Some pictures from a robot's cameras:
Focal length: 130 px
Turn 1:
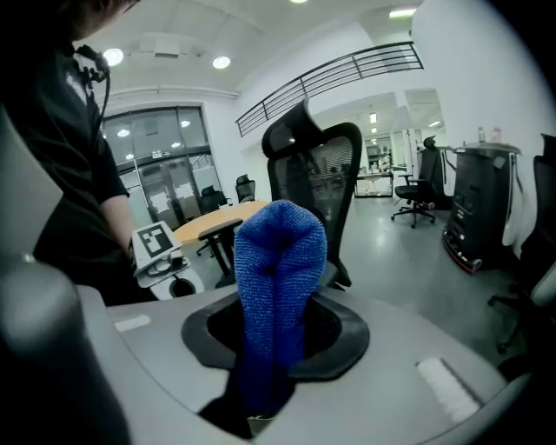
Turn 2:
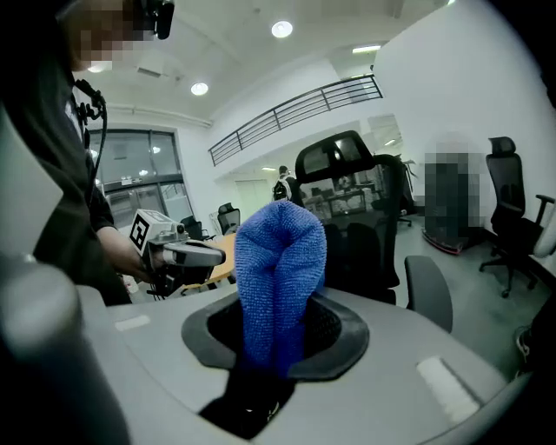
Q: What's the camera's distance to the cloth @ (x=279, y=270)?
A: Approx. 0.08 metres.
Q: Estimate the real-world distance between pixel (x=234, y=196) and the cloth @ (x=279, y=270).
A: Approx. 5.82 metres.
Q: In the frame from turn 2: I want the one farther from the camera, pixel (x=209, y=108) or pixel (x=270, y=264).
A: Pixel (x=209, y=108).
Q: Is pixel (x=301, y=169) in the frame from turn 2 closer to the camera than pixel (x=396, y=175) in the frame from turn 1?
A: Yes.
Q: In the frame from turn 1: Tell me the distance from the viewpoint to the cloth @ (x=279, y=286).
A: Approx. 0.07 metres.
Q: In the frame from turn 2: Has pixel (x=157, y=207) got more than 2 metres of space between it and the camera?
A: Yes.
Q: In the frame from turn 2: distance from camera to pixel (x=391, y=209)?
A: Approx. 0.41 metres.
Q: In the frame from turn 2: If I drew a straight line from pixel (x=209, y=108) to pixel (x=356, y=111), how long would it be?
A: Approx. 4.88 metres.
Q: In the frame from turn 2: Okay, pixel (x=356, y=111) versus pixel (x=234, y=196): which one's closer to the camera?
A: Pixel (x=356, y=111).
